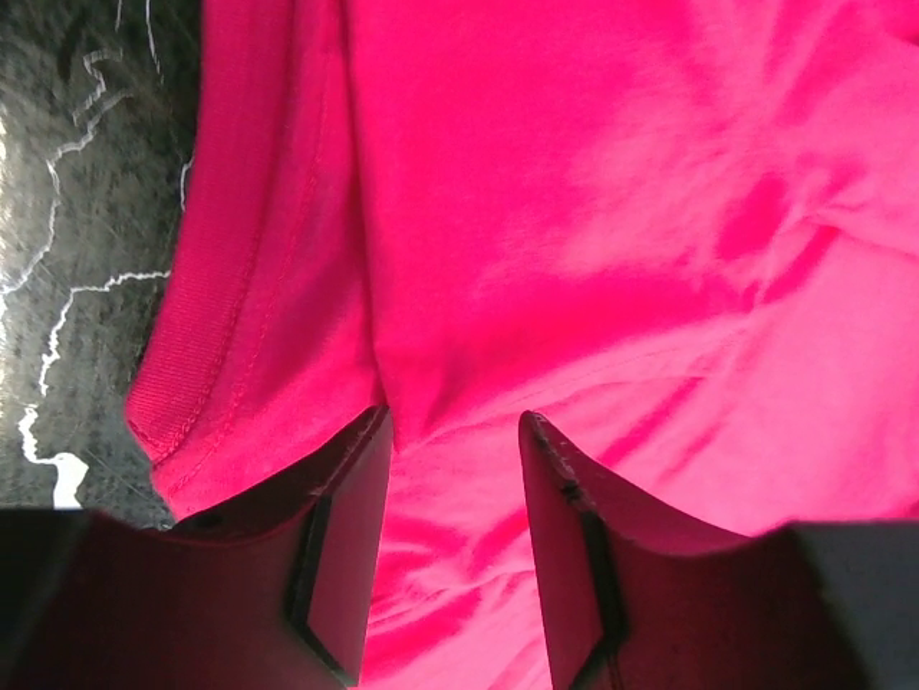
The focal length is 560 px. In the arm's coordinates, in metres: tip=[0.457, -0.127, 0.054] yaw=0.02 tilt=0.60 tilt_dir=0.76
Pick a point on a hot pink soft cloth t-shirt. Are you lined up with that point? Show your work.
Hot pink soft cloth t-shirt: pixel (626, 219)
Going straight down, the gripper lands at: (415, 377)
Offset right in the picture ≈ 0.077 m
Offset up in the picture ≈ 0.040 m
Picture right, in the arm's axes = (cos(yaw), sin(yaw)) = (cos(0.02), sin(0.02)) = (1.000, 0.020)
Picture up, in the arm's axes = (-sin(yaw), cos(yaw)) = (-0.020, 1.000)
Move = offset right · picture right + offset up · picture up = 0.077 · (1.000, 0.020) + 0.040 · (-0.020, 1.000) = (0.076, 0.042) m
Goal = tip + move = (0.457, -0.127) + (0.076, 0.042) = (0.533, -0.085) m
Distance to move = √(0.076² + 0.042²) = 0.087 m
Lined up (within 0.02 m)? 0.087 ≥ 0.02, so no
